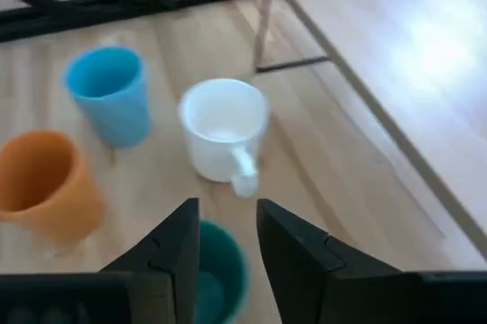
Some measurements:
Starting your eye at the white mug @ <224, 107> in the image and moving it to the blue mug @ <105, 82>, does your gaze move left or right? Left
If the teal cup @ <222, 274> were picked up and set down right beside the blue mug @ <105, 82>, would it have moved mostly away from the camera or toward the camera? Away from the camera
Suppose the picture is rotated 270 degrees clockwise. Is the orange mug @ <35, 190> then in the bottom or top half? Bottom
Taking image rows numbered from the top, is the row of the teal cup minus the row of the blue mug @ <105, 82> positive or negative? Positive
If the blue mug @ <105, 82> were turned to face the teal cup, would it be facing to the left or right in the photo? Right
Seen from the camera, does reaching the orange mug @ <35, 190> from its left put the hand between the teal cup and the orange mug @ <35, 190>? No
